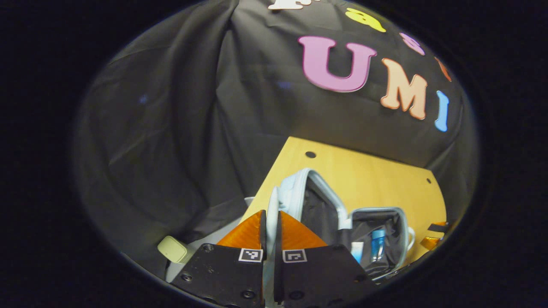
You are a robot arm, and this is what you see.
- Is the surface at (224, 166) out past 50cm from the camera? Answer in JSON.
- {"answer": true}
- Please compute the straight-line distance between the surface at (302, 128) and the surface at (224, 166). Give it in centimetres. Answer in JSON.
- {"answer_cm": 51.5}
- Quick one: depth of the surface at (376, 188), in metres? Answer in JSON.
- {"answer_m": 0.448}
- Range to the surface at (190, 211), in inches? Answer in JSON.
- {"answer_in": 25.0}
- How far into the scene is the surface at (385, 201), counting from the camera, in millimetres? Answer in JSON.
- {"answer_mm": 383}
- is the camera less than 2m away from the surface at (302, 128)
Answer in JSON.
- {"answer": true}
